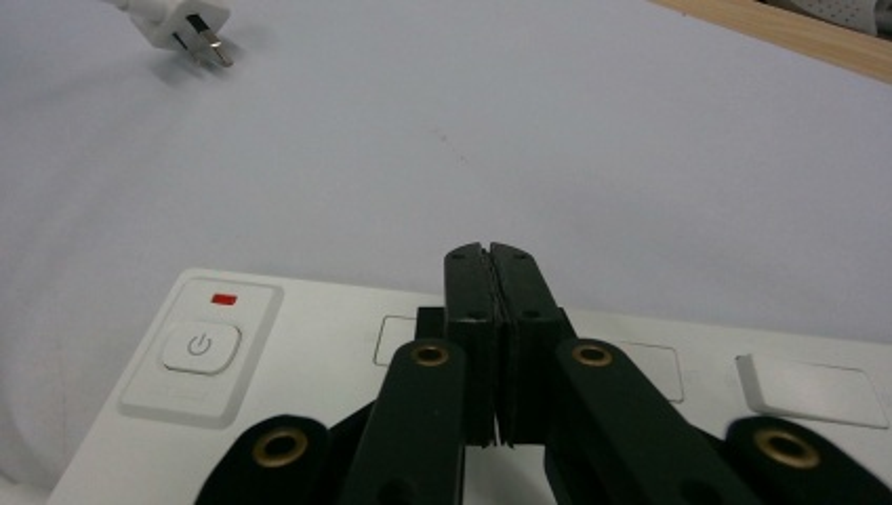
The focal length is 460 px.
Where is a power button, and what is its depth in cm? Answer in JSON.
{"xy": [203, 341], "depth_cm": 11.4}
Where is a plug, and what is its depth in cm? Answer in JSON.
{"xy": [177, 24], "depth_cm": 21.3}
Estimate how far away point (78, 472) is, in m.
0.097
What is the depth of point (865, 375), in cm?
10.8
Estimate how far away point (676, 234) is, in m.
0.165
